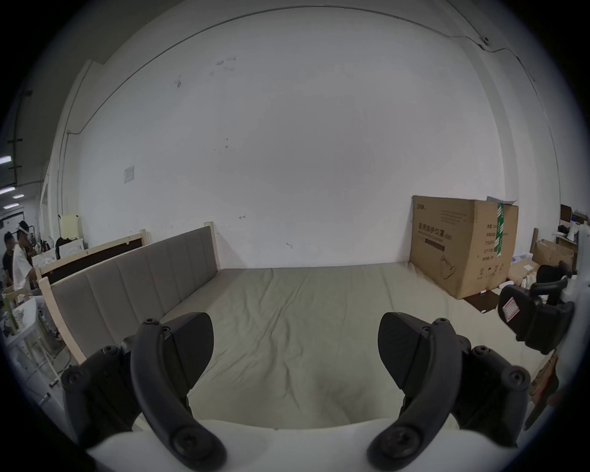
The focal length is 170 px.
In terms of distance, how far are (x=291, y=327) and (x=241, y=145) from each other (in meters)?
1.184

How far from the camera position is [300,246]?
4.054 ft

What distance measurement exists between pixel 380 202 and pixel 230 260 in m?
1.199

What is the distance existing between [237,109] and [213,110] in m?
0.225

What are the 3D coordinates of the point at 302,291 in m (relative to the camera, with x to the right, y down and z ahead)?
(0.039, 0.293, 0.902)

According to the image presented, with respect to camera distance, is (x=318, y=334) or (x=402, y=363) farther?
(x=318, y=334)

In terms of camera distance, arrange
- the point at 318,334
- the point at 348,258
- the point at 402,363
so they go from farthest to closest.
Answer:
1. the point at 348,258
2. the point at 318,334
3. the point at 402,363

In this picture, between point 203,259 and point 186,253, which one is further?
point 203,259

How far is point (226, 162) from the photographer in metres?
1.150

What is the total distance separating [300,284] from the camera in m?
0.990

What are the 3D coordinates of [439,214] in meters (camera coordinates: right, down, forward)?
(0.838, -0.131, 0.786)

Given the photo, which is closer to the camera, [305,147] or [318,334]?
[318,334]

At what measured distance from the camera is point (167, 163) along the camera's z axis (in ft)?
3.886

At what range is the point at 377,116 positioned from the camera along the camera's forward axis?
968mm

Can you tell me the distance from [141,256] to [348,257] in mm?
1250

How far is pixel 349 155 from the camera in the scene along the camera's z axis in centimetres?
106.4

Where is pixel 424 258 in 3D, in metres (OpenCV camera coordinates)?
(0.864, 0.145, 0.958)

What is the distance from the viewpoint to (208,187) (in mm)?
1203

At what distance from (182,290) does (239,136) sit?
109.4 centimetres

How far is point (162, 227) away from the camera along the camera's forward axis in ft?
4.315

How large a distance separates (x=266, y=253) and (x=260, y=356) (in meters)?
0.843

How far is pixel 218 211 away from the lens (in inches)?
48.67

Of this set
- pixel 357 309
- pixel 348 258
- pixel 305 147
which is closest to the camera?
pixel 357 309
